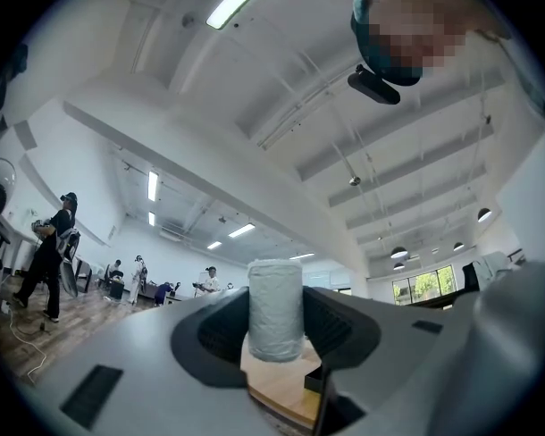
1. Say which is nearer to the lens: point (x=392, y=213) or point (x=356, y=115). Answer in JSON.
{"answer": "point (x=356, y=115)"}
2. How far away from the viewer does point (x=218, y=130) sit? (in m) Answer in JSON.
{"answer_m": 1.70}
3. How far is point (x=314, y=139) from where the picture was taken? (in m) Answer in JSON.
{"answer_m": 2.29}
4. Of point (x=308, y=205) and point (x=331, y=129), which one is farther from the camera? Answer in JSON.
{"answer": "point (x=308, y=205)"}
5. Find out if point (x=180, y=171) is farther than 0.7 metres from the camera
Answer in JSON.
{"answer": true}
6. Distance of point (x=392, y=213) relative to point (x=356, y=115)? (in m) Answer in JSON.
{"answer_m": 3.33}
